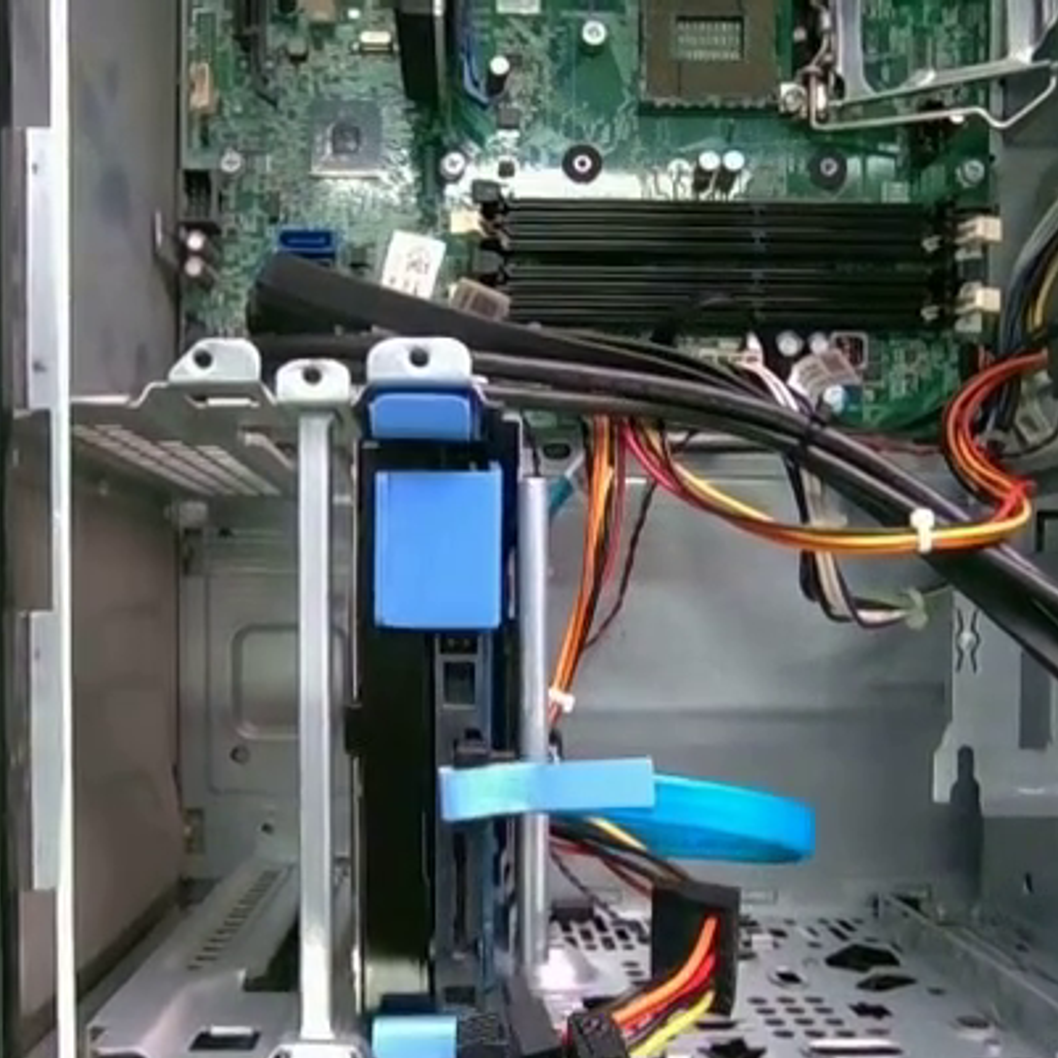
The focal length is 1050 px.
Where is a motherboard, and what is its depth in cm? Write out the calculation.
Location: (610, 164)
Edges: (183, 213), (961, 213)
Size in the image = 961 - 183 = 778 px
Physical size: about 22.9 cm
Depth = focal length * physical size / size in the image = 1050 * 22.9 / 778 = 30.9 cm
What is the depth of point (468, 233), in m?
0.298
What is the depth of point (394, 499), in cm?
17.6
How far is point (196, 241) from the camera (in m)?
0.302
